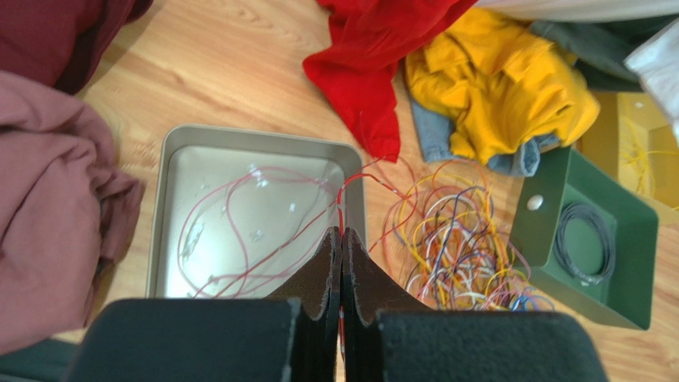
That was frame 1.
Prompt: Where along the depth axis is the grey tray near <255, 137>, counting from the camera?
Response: 33.0 cm

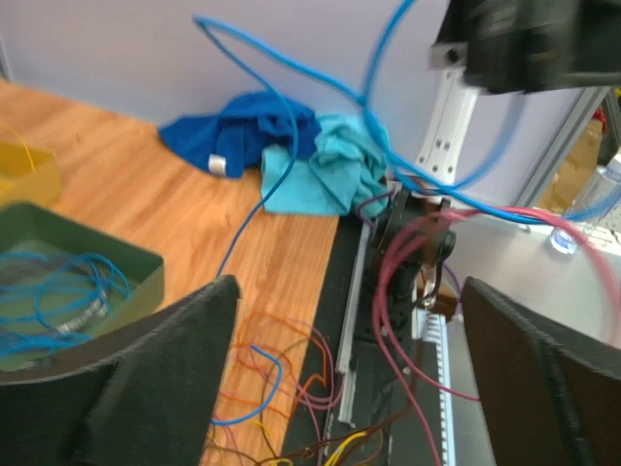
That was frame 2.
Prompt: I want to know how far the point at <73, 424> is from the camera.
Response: 6.6 cm

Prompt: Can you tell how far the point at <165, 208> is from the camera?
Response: 60.5 cm

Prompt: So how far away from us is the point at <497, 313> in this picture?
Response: 11.0 cm

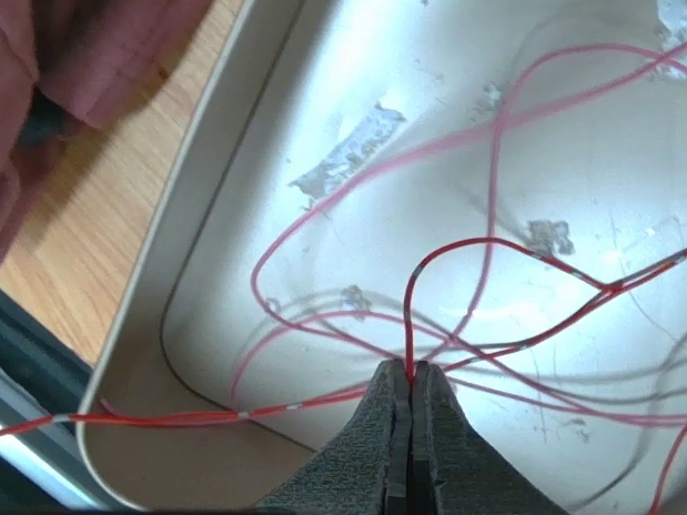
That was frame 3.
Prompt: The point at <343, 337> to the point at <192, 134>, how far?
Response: 9.3 cm

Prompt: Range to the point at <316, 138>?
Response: 19.9 cm

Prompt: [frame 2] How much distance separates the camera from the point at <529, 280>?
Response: 63.3 cm

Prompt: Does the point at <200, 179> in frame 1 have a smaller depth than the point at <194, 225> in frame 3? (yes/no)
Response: no

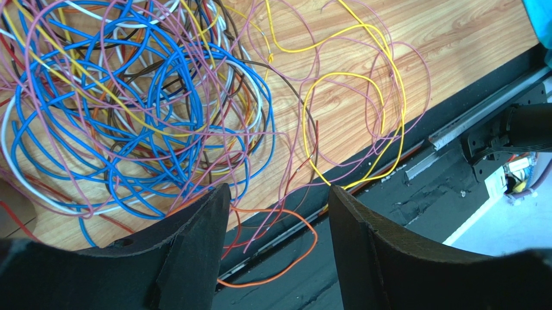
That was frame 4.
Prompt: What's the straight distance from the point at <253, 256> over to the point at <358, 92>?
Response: 18.4 cm

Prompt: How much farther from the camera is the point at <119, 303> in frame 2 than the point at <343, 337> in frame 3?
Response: 25.6 cm

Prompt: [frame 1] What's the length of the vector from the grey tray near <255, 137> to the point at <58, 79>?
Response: 17.5 cm

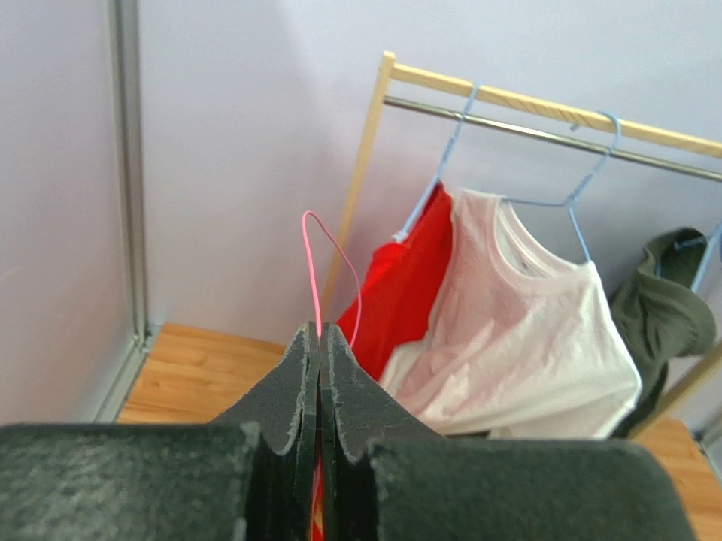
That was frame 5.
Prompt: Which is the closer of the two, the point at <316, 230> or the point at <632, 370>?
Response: the point at <632, 370>

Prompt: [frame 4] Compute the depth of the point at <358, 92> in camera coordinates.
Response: 27.6 cm

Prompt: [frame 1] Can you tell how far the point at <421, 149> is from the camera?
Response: 44.8 cm

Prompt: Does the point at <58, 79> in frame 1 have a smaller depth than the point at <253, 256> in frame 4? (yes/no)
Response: no

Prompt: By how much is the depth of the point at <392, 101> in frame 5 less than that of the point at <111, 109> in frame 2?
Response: 30.2 cm

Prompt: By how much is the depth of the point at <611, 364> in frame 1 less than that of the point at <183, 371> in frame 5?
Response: 37.5 cm

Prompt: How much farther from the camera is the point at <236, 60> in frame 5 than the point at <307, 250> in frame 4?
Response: 40.1 cm

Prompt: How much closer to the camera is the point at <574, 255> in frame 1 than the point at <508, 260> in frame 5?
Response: 15.3 cm

